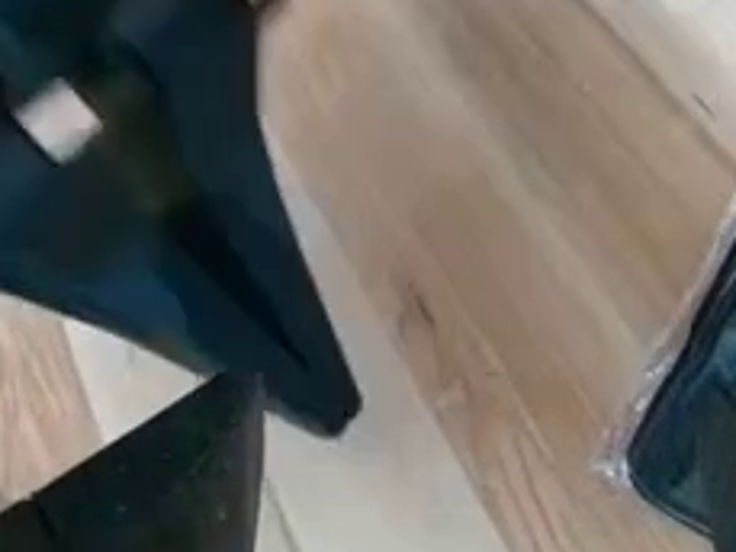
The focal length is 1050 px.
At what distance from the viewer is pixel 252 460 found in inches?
3.87

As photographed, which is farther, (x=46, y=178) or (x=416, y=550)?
(x=416, y=550)

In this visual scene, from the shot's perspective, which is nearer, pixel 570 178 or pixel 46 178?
pixel 46 178

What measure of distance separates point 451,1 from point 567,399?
0.319 feet

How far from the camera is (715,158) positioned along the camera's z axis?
0.192 m

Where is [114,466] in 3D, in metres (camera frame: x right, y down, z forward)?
(-0.020, 0.015, 0.082)

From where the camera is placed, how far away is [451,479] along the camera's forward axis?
0.210m

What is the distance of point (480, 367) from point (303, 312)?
46mm

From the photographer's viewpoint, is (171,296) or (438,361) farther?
(438,361)

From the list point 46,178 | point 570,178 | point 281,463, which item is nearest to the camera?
point 46,178

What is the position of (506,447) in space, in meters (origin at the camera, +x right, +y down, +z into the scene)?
(0.027, 0.033, 0.205)

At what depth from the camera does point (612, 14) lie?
0.212 meters

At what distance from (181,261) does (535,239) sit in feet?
0.251

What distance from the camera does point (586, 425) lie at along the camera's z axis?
196 mm

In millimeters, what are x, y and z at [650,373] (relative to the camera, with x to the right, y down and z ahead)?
(51, 18, 190)

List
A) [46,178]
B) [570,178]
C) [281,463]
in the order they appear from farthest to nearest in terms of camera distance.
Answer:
[281,463] → [570,178] → [46,178]

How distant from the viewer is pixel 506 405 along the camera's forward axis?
207 millimetres

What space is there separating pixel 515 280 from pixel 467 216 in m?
0.019

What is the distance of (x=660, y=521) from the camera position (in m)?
0.183

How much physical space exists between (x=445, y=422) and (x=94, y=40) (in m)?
0.105

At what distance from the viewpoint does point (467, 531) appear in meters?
0.206

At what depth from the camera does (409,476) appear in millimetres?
216
